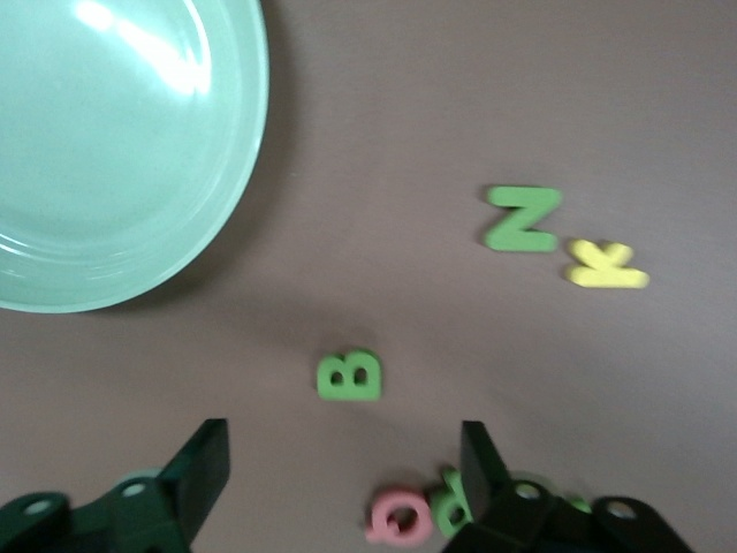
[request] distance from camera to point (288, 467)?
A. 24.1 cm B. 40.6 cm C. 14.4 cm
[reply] A. 24.1 cm
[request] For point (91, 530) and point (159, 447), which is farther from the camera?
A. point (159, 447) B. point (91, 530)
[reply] A. point (159, 447)
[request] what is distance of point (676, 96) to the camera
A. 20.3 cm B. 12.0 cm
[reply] A. 20.3 cm
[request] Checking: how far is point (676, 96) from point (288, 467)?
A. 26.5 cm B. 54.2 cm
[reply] A. 26.5 cm
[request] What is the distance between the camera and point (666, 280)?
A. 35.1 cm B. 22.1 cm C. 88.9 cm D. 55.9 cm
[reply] B. 22.1 cm
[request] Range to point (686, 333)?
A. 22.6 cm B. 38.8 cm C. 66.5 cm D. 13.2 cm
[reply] A. 22.6 cm
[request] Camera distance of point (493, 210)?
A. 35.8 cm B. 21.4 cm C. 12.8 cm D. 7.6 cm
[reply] B. 21.4 cm
